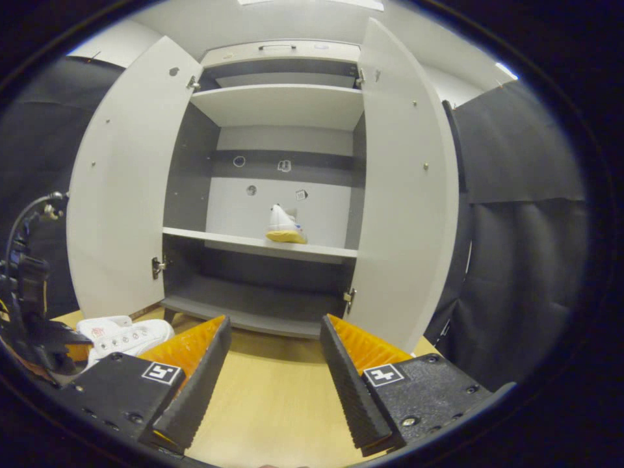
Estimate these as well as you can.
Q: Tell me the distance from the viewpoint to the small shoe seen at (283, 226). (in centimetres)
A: Roughly 40.4 cm.
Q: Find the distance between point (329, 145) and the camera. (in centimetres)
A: About 65.6 cm.
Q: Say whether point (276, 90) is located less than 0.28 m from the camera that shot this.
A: no
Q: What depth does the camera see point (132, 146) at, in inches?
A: Maybe 10.1 in.
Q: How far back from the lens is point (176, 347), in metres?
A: I'd estimate 0.081 m.
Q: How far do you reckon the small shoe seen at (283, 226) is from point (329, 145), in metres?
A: Looks like 0.430 m.
